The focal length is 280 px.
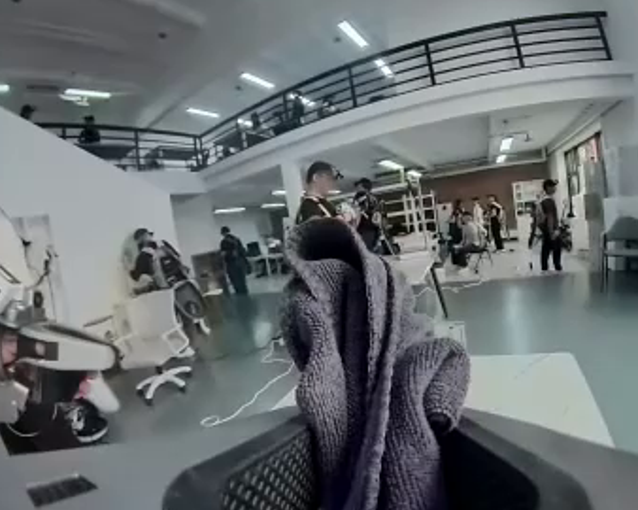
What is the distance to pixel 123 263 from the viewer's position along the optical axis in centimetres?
315.2

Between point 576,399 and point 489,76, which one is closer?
point 576,399

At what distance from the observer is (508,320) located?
2.300 m

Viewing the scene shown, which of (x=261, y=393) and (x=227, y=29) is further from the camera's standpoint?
(x=227, y=29)

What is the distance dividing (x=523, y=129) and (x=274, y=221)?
18.166 ft

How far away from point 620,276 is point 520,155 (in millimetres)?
3521

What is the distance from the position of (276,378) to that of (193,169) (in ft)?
16.422

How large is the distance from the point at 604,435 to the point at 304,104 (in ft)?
17.681

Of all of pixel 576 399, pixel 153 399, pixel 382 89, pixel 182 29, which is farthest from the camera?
pixel 182 29

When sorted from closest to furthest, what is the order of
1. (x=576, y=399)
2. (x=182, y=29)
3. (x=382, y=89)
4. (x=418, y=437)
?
(x=418, y=437) → (x=576, y=399) → (x=382, y=89) → (x=182, y=29)

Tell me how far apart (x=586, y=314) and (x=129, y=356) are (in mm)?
4099

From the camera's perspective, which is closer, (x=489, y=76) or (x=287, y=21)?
(x=489, y=76)

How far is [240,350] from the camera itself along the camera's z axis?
2968 mm

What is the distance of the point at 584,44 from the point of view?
2326mm

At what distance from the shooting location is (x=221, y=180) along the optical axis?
5.549 m

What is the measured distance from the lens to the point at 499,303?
2.756 m

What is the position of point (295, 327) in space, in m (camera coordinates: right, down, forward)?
(-0.008, 0.024, 0.094)

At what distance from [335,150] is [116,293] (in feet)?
11.920

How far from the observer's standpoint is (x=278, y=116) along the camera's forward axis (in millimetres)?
4912

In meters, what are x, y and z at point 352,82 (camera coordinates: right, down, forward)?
(0.433, -2.746, 4.105)

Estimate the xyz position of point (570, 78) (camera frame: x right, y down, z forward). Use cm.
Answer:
(310.8, -236.8, 240.5)

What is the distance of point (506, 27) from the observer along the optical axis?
9.174ft

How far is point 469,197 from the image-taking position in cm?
553.6
